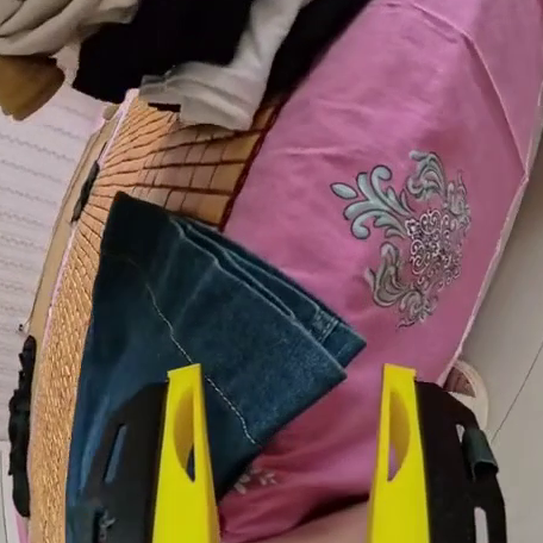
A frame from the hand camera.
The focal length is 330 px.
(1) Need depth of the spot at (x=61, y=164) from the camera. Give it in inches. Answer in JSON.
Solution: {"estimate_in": 62.1}
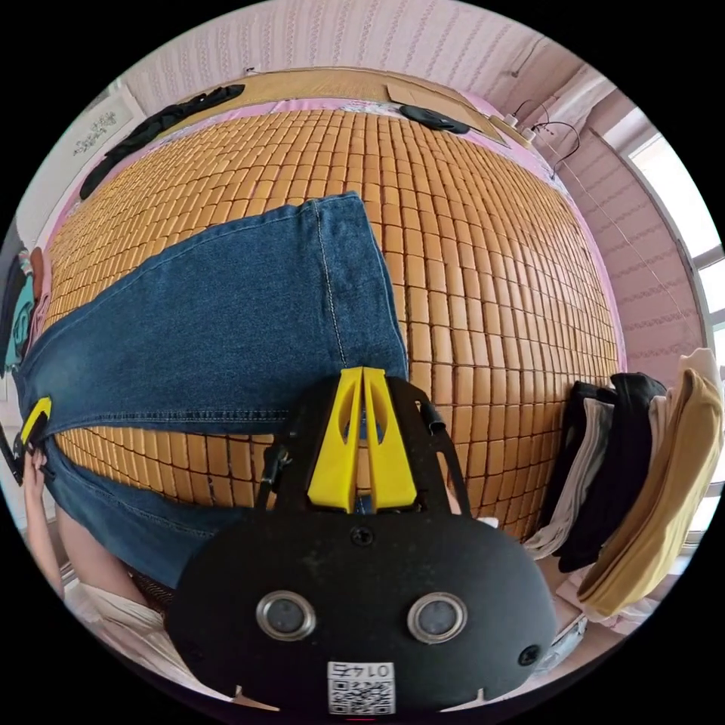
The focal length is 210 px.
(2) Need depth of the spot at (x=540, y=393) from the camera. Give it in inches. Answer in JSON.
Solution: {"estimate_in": 7.8}
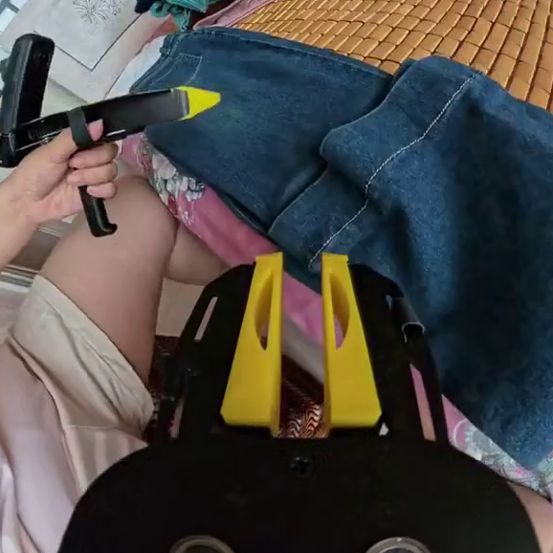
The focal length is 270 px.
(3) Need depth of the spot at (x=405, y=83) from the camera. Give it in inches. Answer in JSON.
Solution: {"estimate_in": 6.9}
